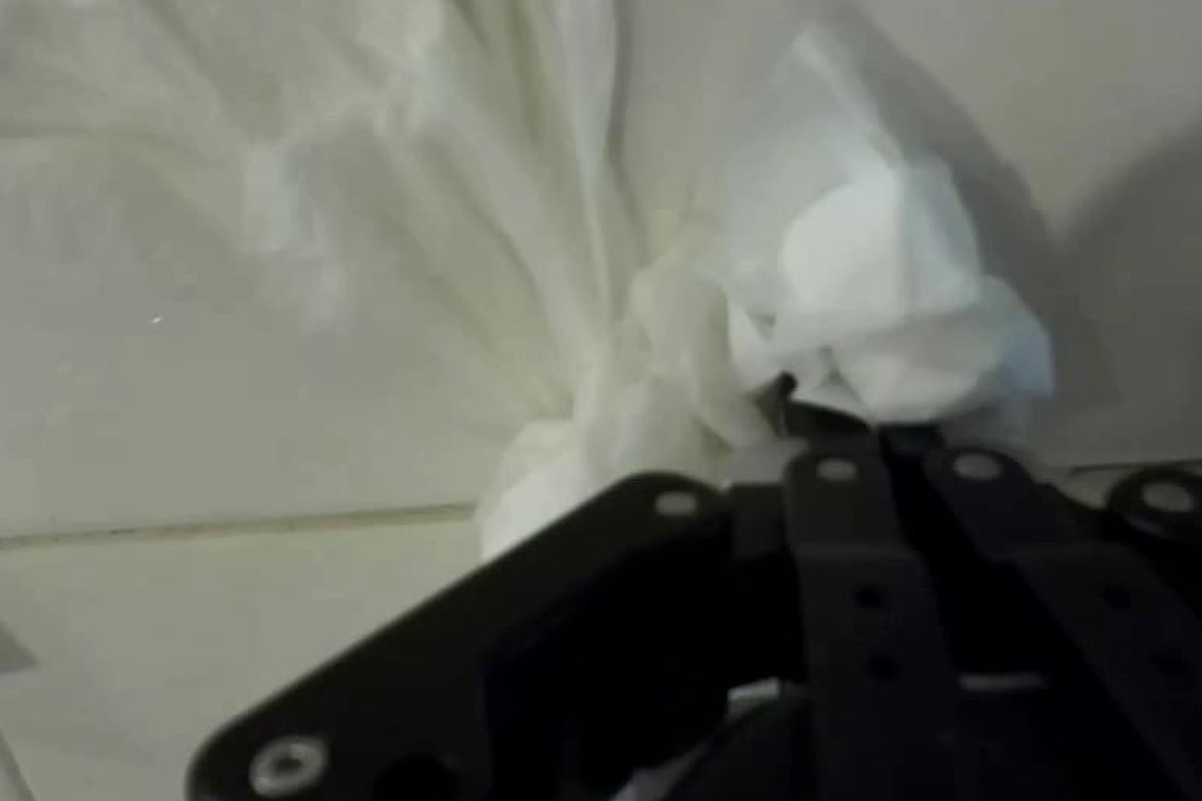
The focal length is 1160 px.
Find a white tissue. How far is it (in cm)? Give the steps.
Pixel: (874, 314)
Edge pixels: (755, 118), (931, 421)
Span in the image = √((931 − 755)² + (421 − 118)²) = 350 px
True span ≈ 4.6 cm
Distance = focal length × true span ÷ span in the image = 1160 × 4.6 ÷ 350 = 15.2 cm
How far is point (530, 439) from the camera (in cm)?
17.9
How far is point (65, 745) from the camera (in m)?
0.221
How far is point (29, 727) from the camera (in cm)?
21.9
